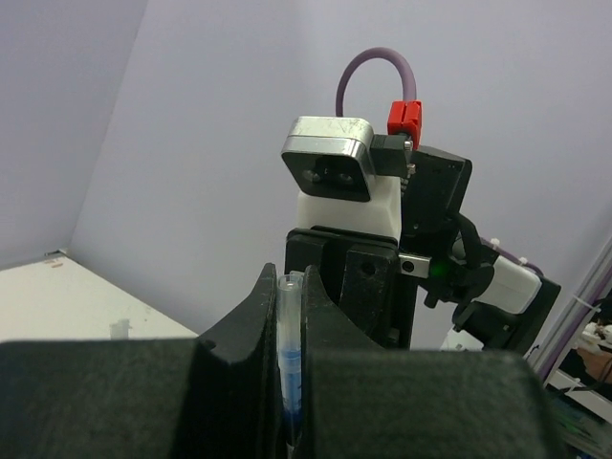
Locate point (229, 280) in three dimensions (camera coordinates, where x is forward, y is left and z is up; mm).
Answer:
(829, 184, -107)

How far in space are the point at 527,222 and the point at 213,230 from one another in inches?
24.95

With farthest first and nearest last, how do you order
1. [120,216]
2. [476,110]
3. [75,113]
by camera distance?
1. [120,216]
2. [75,113]
3. [476,110]

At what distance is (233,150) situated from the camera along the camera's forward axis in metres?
0.795

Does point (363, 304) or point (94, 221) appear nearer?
point (363, 304)

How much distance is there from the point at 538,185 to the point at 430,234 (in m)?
0.523

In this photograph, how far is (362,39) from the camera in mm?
712

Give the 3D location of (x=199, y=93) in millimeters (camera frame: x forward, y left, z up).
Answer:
(796, 242, 299)

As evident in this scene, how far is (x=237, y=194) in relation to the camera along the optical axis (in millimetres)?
804

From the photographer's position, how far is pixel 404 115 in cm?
17.8

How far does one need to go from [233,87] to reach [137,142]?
262 millimetres

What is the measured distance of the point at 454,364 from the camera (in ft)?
0.112

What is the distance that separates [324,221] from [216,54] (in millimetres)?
710

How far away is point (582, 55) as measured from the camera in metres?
0.638

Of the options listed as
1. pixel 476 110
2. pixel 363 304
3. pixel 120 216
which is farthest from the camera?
pixel 120 216

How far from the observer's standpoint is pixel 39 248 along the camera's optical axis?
2.722 ft

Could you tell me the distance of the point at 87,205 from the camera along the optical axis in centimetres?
88.9

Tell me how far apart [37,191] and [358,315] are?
832 millimetres

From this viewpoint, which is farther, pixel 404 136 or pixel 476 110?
pixel 476 110

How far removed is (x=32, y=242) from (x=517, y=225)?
1.001m

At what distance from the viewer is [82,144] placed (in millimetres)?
805

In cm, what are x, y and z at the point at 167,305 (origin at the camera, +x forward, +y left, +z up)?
(86.8, 33.7, -17.1)

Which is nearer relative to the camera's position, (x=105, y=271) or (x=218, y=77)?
(x=218, y=77)
